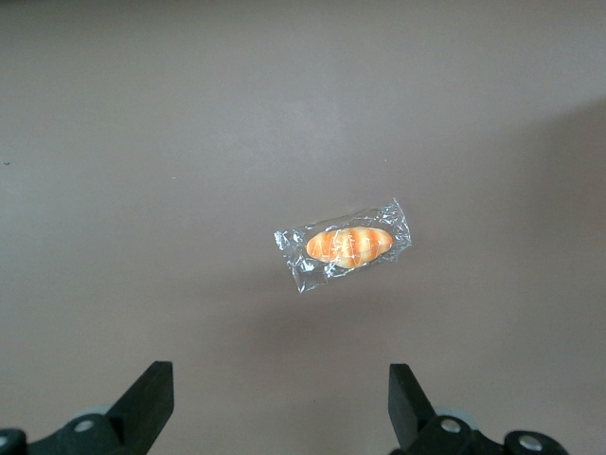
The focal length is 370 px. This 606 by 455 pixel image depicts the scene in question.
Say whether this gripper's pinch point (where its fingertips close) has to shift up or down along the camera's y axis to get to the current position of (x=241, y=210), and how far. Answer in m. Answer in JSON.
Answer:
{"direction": "up", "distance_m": 0.087}

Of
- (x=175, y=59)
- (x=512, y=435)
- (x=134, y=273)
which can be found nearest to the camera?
(x=512, y=435)

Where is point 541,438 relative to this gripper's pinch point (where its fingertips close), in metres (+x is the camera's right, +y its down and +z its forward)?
(0.076, 0.003, -0.065)

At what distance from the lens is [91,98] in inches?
22.05

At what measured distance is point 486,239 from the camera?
0.587 metres

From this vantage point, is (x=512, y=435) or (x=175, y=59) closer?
(x=512, y=435)

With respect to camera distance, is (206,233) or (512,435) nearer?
(512,435)

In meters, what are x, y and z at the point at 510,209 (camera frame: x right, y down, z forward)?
(0.327, -0.037, 0.582)

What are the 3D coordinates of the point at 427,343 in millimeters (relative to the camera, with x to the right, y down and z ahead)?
(201, 183, 605)

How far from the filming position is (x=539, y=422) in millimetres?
621

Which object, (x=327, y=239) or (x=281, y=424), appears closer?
(x=327, y=239)

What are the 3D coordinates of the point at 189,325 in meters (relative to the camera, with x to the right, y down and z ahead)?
(-0.190, 0.153, 0.602)

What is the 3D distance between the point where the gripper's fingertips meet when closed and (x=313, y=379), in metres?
0.488

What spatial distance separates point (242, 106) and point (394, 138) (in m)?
0.239

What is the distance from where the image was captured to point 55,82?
0.557 metres

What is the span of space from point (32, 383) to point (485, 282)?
77.1cm

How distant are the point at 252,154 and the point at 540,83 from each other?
45.4 cm

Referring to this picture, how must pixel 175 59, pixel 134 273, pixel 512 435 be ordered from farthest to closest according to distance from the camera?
pixel 134 273 → pixel 175 59 → pixel 512 435

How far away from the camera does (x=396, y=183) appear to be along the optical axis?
1.891 ft

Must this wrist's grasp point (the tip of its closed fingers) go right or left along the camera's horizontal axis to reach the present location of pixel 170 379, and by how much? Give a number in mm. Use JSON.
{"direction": "left", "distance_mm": 51}

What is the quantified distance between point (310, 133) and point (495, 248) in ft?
1.147

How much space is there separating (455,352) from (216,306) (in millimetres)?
403

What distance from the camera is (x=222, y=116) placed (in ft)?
1.850

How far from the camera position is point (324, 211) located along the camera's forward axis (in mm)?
581

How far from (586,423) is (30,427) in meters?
0.944

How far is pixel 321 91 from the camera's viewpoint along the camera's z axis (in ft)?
1.836

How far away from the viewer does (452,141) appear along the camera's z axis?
1.867 ft
